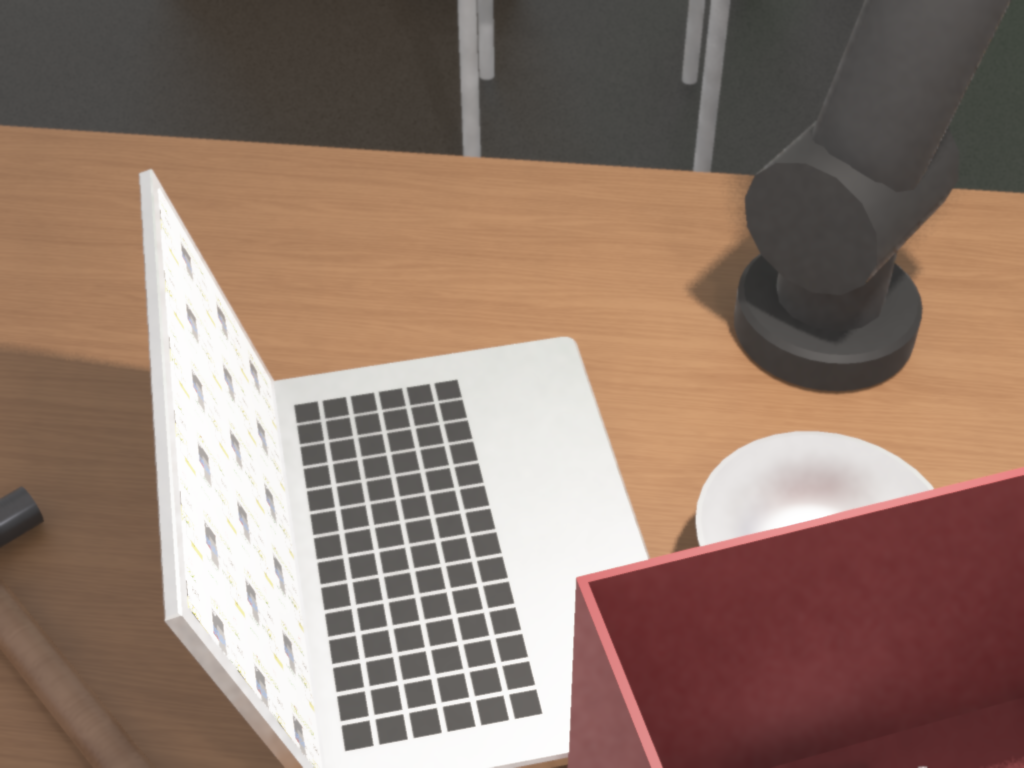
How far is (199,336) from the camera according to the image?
2.736 feet

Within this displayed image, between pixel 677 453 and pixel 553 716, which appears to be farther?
pixel 677 453

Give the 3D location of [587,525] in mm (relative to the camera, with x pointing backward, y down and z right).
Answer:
(-910, 88, 47)

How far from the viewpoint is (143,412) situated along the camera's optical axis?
0.994m

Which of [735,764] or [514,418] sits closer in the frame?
[735,764]

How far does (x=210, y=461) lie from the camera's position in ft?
2.523

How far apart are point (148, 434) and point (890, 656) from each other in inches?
19.84

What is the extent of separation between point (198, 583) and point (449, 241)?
1.602 feet

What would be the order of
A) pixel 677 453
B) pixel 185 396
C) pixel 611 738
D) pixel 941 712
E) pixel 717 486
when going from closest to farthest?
pixel 611 738, pixel 185 396, pixel 941 712, pixel 717 486, pixel 677 453

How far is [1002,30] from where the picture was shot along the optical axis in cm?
285.6

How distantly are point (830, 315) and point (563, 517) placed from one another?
23.4 centimetres

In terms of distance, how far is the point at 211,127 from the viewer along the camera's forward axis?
265.7 centimetres

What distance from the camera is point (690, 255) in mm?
1100

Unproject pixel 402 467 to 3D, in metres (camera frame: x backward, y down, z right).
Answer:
(-0.942, 0.054, -0.070)

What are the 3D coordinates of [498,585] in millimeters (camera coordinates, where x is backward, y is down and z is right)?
(-878, 120, -8)

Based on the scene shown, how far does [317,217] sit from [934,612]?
0.591 metres

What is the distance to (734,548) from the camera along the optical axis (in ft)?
2.098

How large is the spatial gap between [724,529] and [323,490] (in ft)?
0.827

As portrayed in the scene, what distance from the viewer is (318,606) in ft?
2.854

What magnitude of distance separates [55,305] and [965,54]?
0.648 metres

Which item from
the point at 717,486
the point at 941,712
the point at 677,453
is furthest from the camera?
the point at 677,453

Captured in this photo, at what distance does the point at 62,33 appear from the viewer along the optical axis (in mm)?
2869
